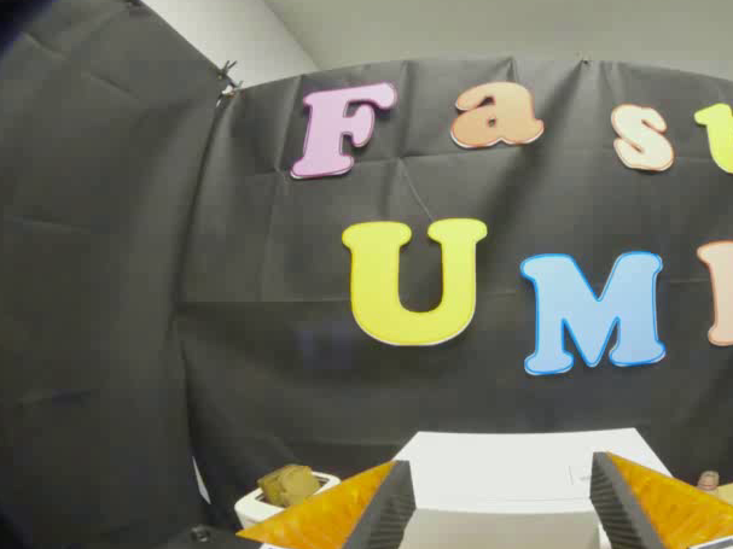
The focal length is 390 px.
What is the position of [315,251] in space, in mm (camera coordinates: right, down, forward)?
(-127, -63, 943)

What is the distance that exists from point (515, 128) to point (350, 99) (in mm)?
506

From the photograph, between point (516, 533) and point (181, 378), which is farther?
point (181, 378)

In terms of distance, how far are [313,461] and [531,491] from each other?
58.3cm

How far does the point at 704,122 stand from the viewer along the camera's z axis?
747 mm

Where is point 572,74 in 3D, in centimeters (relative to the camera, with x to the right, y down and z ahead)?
(56.2, -71.3, 90.3)

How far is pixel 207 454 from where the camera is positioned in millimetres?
881

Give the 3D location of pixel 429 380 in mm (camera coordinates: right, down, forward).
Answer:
(128, 263, 807)

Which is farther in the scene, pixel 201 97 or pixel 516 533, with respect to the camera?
pixel 201 97

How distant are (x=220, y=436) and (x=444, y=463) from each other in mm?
635

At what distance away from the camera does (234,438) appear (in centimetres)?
87.4

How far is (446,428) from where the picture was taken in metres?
0.78

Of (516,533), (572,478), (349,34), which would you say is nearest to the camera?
(516,533)

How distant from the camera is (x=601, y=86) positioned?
0.87 meters

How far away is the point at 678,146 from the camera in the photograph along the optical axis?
766 mm

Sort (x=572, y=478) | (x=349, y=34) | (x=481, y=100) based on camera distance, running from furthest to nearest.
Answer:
(x=349, y=34), (x=481, y=100), (x=572, y=478)

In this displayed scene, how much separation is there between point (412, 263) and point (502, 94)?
62.1 cm

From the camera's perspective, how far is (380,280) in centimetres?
88.4

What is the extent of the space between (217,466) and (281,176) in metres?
0.89

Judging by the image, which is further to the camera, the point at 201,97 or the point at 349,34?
the point at 349,34

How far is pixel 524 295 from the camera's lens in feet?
2.61

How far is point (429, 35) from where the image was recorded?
6.636 feet

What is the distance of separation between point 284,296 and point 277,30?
2252mm
